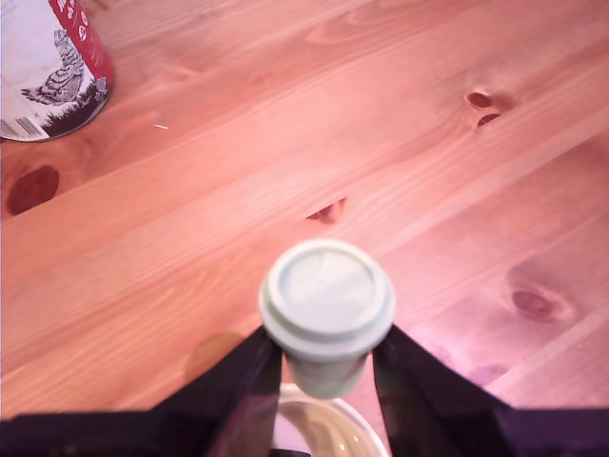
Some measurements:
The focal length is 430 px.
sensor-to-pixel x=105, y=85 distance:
0.306 m
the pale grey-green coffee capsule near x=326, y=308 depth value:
0.098 m
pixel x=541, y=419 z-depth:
0.053 m
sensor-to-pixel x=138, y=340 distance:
0.247 m
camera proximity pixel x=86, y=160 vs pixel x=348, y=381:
Pixel x=348, y=381
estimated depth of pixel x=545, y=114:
0.307 m
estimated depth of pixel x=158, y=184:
0.285 m
